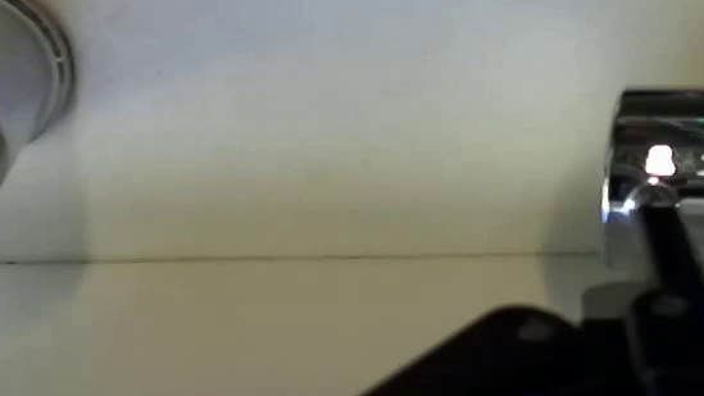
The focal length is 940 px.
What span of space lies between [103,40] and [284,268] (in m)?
0.079

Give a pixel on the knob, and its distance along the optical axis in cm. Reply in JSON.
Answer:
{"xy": [684, 154], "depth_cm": 21.3}

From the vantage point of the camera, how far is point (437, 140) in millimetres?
275

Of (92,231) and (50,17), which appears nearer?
(50,17)

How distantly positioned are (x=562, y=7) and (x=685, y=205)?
3.12 inches

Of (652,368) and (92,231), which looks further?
(92,231)

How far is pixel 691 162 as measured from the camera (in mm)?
213

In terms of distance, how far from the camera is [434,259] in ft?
0.954

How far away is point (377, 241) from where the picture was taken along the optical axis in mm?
286

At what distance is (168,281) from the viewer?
0.271 m

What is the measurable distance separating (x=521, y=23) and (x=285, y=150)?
0.076 m

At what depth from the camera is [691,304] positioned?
124 mm

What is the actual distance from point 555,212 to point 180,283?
11.3 cm

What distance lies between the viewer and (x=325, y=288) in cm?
27.2

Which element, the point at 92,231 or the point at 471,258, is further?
the point at 471,258

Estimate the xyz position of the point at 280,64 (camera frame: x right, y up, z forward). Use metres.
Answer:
(-0.018, 0.036, 0.259)

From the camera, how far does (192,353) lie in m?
0.243

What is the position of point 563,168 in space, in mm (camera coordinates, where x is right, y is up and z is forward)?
(65, 9, 286)
